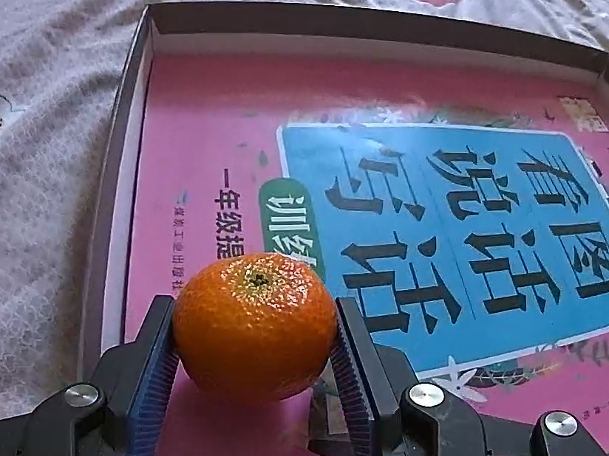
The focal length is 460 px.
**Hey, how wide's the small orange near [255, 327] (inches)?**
About 1.5 inches across.

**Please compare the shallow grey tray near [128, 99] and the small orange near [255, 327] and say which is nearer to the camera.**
The small orange, by the look of it.

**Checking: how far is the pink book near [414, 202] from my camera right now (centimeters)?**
17.5 centimeters.

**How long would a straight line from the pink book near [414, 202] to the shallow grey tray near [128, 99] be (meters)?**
Somewhere around 0.120 meters.

